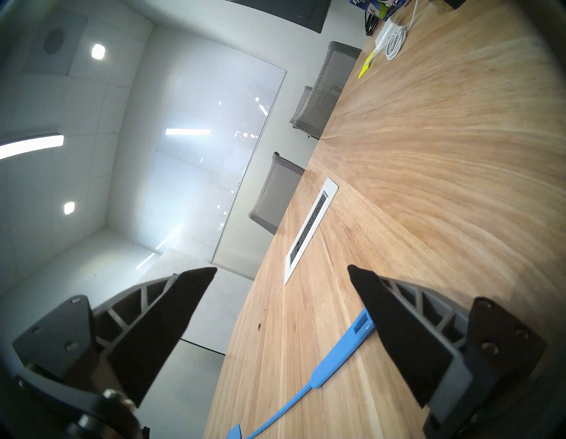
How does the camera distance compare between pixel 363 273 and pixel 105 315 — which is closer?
pixel 105 315

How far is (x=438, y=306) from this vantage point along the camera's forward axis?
0.07 metres

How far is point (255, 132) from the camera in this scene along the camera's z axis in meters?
2.62

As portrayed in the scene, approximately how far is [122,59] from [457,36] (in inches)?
127.08

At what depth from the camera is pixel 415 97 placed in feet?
0.80

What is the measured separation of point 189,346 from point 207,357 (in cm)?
22.6

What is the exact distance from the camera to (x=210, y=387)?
1826 mm

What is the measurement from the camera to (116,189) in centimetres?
296.8

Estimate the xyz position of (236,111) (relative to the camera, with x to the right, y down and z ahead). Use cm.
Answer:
(-52.7, -125.5, 254.8)

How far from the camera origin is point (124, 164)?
284.0cm

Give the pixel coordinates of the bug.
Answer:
[259,326]

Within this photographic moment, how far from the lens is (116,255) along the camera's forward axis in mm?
2776

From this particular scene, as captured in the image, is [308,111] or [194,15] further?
[194,15]

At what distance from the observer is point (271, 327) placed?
17.33 inches

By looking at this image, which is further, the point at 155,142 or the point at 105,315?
the point at 155,142

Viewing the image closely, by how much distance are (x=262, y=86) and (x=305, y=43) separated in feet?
3.29

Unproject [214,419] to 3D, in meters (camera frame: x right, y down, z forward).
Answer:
(-0.212, 0.667, 0.575)

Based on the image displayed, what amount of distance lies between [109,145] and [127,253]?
5.004 feet
